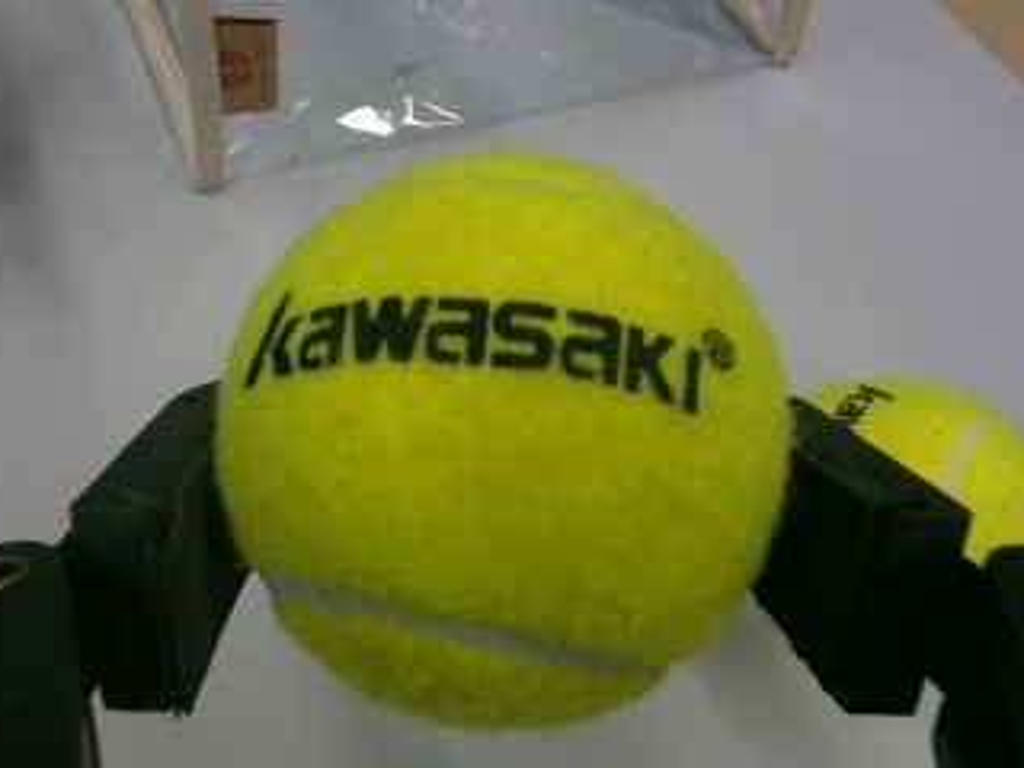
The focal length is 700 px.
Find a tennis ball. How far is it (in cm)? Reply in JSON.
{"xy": [504, 440], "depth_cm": 5.8}
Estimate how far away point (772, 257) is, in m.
0.244
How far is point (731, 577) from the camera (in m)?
0.064
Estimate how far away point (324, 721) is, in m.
0.167
